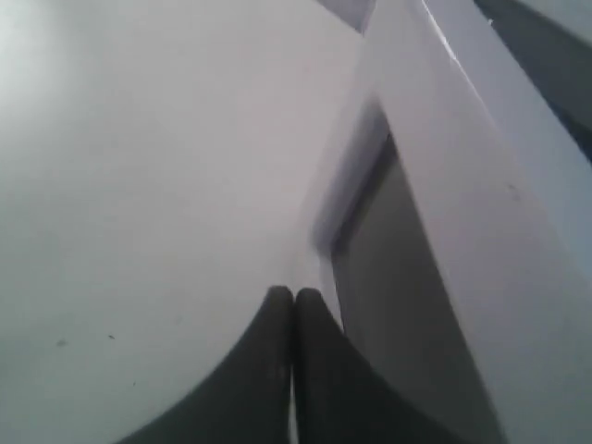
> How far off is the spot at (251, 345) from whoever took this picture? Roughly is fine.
3 inches
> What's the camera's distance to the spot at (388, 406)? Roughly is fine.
3 inches
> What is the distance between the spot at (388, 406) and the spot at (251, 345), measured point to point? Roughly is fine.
1 inch
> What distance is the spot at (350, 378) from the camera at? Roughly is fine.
3 inches
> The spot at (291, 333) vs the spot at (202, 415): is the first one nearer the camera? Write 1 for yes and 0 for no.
0
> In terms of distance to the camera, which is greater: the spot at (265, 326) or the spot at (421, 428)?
The spot at (265, 326)
